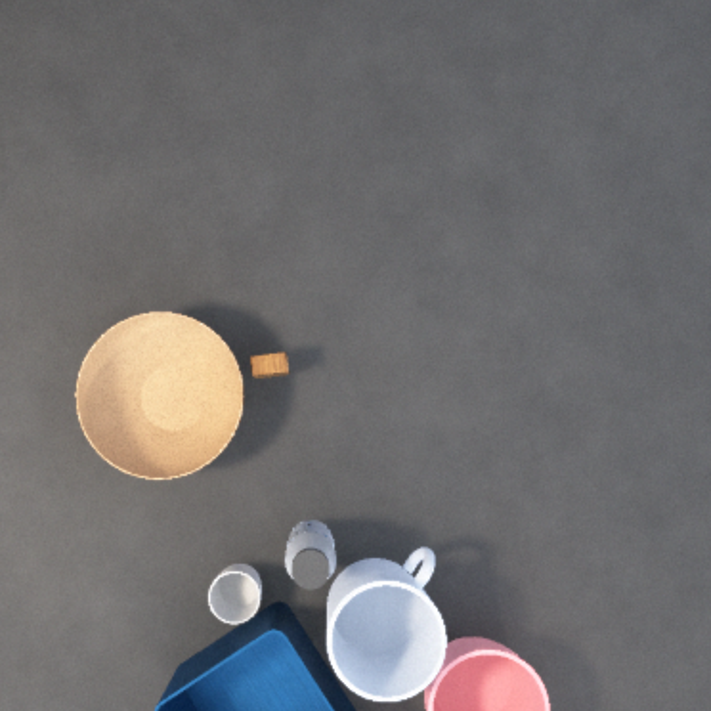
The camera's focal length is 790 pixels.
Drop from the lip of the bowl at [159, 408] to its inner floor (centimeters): 7.2
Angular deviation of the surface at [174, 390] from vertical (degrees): 90
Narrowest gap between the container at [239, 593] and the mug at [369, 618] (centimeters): 6.0
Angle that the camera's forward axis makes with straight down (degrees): 6
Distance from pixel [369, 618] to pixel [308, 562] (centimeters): 16.4
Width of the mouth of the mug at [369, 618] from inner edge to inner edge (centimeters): 8.8
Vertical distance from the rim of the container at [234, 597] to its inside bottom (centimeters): 4.8
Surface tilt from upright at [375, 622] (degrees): 90
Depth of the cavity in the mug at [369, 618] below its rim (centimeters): 11.2
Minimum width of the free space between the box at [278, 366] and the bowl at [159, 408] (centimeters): 1.0
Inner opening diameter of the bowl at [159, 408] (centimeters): 14.2
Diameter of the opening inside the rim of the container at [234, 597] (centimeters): 4.3
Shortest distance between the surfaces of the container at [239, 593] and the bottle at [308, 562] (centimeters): 3.4
